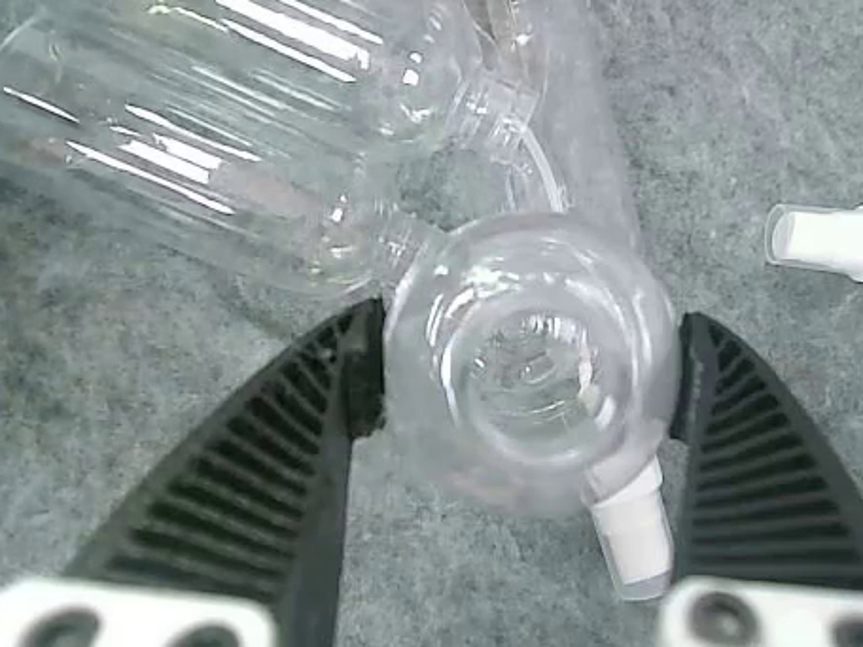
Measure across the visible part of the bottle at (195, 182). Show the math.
True size ≈ 4.5 cm
Edges: (170, 244), (234, 88)
Apparent size = √((234 - 170)² + (244 - 88)²) = 169 px
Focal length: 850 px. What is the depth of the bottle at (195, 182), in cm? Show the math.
Distance = focal length × true size / apparent size = 850 × 4.5 / 169 = 22.6 cm
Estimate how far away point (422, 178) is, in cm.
23.9
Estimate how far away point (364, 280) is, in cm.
23.0
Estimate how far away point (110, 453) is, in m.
0.210
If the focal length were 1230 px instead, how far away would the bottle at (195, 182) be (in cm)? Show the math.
Distance = focal length × true size / apparent size = 1230 × 4.5 / 169 = 32.8 cm
